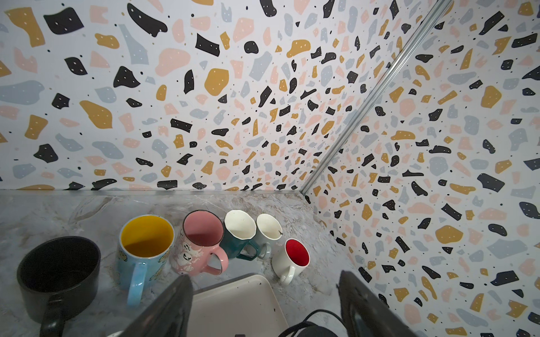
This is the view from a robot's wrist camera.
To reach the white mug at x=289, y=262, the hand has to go right.
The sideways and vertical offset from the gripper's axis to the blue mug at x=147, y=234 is 23.3 cm left and 17.6 cm down.
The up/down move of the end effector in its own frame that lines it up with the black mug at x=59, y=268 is 17.7 cm down.
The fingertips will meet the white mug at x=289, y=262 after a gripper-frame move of 6.7 cm right, 32.9 cm down and 29.4 cm forward.
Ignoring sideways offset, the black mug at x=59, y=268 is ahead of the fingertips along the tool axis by 15.8 cm.
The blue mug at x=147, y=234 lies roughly 37.1 cm from the fingertips.
